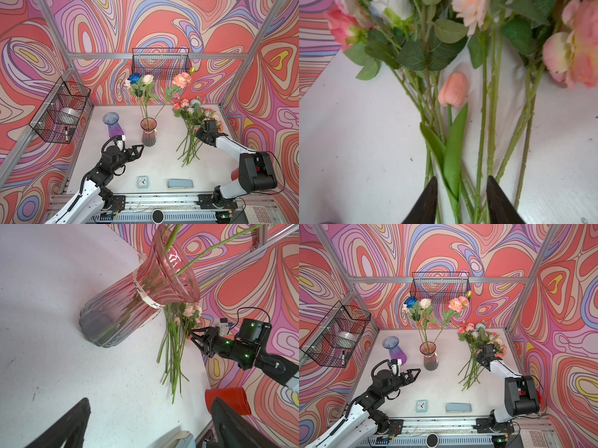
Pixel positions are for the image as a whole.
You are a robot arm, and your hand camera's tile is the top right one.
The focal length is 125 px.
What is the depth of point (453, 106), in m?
0.158
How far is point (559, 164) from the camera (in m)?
0.129
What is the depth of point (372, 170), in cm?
22.8
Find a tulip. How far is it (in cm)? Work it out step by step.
Position in the image: (453, 89)
Edges: (451, 105), (456, 71)
Span in pixels = √((456 − 451)² + (105 − 71)²) = 34 px
Physical span ≈ 4.0 cm
Distance from the camera = focal length × physical span ÷ span in pixels = 125 × 4.0 ÷ 34 = 14.7 cm
